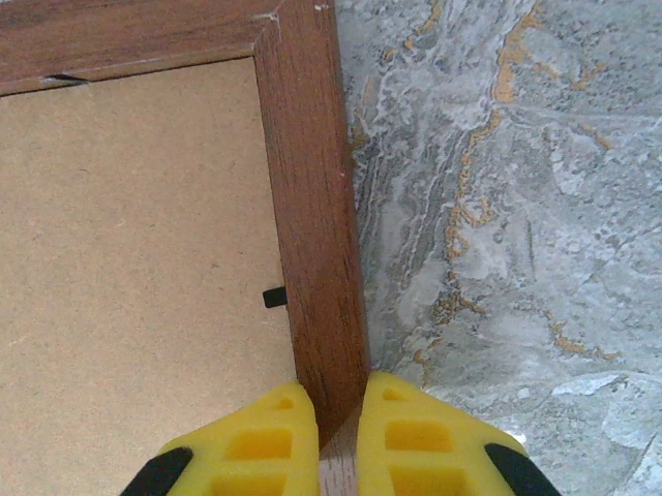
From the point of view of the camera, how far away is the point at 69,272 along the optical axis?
10.5 cm

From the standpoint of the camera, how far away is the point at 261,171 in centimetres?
9.3

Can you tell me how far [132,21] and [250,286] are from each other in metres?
0.063

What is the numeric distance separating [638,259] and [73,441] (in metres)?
0.155

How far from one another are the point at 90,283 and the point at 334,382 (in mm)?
68

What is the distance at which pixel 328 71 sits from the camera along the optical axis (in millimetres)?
80

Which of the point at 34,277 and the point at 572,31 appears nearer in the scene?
the point at 572,31

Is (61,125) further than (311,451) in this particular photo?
Yes

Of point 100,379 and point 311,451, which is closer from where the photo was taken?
point 311,451

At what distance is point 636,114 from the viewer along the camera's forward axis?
0.274ft

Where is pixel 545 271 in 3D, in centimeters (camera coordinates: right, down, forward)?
(4.9, 0.5, 9.2)

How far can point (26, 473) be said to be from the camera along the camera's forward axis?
0.397 feet

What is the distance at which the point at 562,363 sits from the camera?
0.095 metres

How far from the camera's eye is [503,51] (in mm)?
84

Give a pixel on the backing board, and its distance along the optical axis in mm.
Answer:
[134,258], 102 mm

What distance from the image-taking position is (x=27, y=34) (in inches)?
3.43

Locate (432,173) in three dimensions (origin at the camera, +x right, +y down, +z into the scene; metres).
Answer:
(0.023, -0.017, 0.091)

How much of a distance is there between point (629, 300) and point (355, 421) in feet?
0.225
